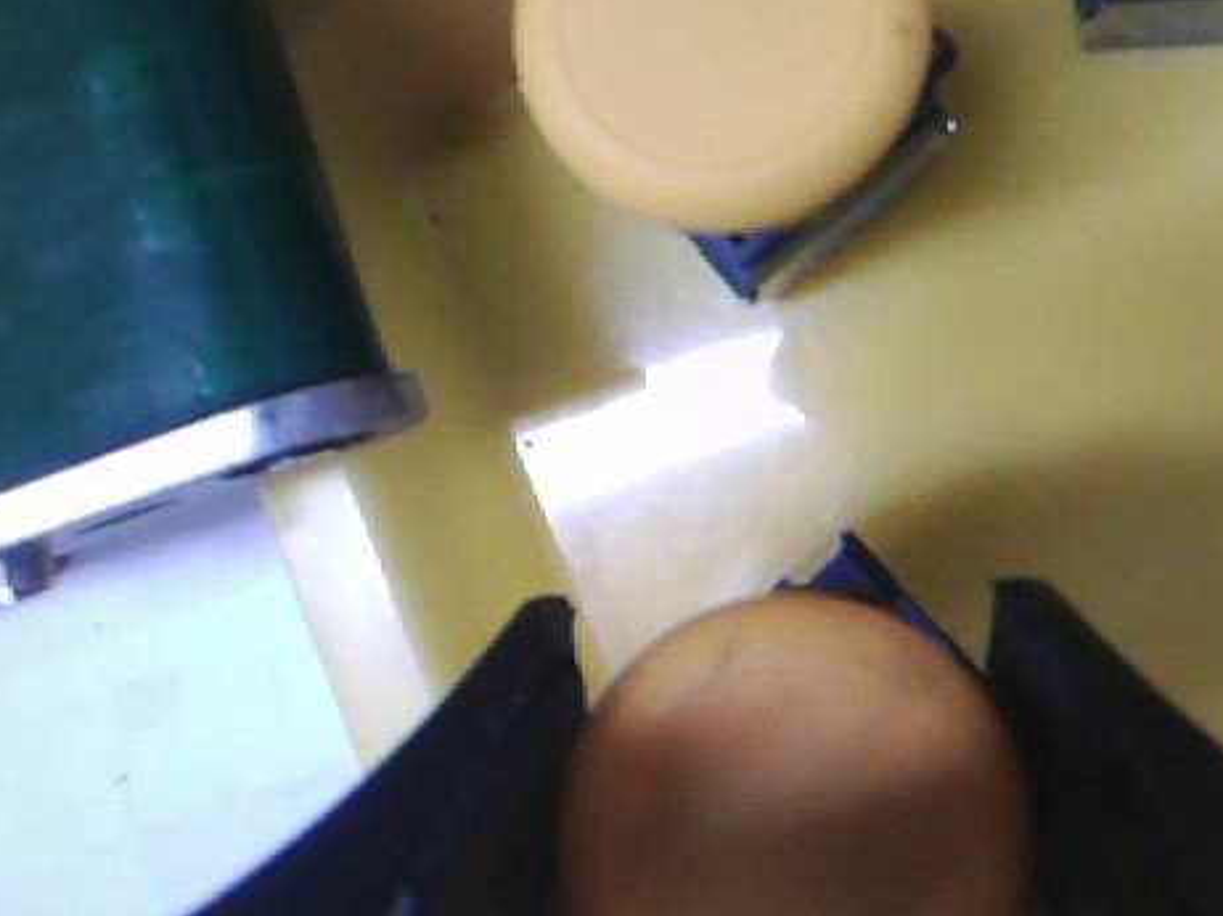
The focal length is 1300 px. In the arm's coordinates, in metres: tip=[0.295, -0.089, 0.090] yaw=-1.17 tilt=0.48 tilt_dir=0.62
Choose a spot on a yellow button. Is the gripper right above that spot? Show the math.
Yellow button: at (800, 806)
Going straight down, the gripper lands at: (809, 695)
Error right in the image: about 0.002 m
Error up in the image: about -0.004 m
Image right, in the arm's axes = (cos(yaw), sin(yaw)) = (cos(-1.17), sin(-1.17)) = (0.390, -0.921)
Image up, in the arm's axes = (-sin(yaw), cos(yaw)) = (0.921, 0.390)
Move = error right * image right + error up * image up = 0.002 * (0.390, -0.921) + (-0.004) * (0.921, 0.390) = (-0.003, -0.003) m
New position = tip + move = (0.295, -0.089) + (-0.003, -0.003) = (0.292, -0.092) m
Length of the move = sqrt((-0.003)^2 + (-0.003)^2) = 0.004 m
Lined up (within 0.02 m)? 0.004 < 0.02, so yes
